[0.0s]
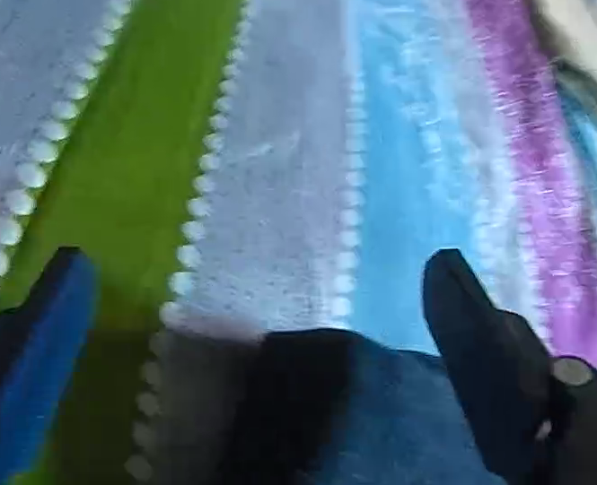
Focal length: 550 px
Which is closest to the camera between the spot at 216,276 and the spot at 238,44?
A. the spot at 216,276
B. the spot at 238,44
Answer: A. the spot at 216,276
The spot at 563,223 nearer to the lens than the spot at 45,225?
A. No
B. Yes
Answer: A. No
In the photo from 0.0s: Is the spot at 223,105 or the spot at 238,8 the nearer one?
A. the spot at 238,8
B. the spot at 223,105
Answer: B. the spot at 223,105
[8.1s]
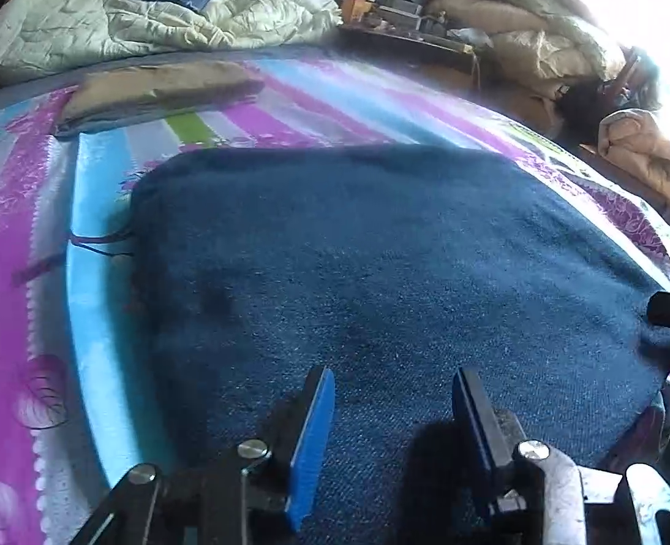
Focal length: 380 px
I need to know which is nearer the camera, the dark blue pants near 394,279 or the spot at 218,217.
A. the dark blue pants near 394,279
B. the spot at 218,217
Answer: A. the dark blue pants near 394,279
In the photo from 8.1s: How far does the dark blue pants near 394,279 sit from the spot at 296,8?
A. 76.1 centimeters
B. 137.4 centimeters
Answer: B. 137.4 centimeters
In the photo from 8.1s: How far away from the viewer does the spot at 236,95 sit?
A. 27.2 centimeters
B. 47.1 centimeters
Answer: B. 47.1 centimeters
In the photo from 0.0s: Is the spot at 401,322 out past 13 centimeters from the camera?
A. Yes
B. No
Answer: A. Yes
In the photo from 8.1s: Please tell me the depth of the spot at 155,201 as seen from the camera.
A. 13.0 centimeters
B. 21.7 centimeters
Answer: B. 21.7 centimeters
